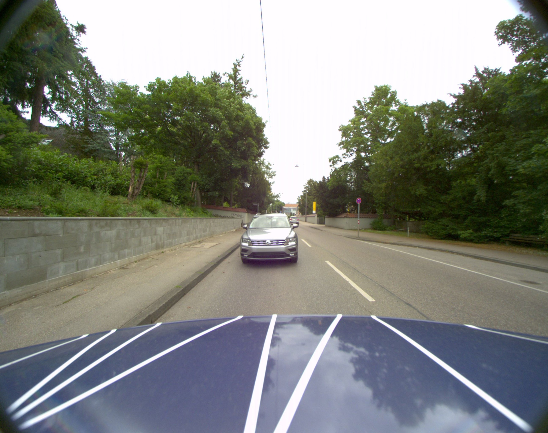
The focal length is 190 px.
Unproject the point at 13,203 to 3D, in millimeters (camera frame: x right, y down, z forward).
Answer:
(-6177, -353, 4548)

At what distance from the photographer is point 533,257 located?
824 cm

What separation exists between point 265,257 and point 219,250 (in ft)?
12.2

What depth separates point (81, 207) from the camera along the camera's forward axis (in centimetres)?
602

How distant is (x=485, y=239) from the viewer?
11.6m

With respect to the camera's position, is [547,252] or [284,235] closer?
[284,235]

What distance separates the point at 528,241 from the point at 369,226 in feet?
44.8

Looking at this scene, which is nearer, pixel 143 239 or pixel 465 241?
pixel 143 239

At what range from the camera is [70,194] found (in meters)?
5.87

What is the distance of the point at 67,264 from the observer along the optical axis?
3.62m

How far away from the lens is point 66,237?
358 cm

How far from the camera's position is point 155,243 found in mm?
6298

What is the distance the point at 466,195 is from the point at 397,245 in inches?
214

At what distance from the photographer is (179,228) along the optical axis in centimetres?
777

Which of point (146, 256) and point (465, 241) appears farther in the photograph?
point (465, 241)

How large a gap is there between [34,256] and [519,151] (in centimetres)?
1660

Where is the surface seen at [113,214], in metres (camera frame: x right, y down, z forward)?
(-5.11, -0.12, 6.08)

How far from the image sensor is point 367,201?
98.0 ft

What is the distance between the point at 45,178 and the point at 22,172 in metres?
0.75

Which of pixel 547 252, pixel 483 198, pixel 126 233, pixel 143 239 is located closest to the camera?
pixel 126 233

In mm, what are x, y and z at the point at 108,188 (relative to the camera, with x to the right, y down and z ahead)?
(-7361, -1325, 8483)

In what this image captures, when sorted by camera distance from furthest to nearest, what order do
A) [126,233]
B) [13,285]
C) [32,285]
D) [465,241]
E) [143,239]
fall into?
1. [465,241]
2. [143,239]
3. [126,233]
4. [32,285]
5. [13,285]

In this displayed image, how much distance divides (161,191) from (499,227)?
19242mm
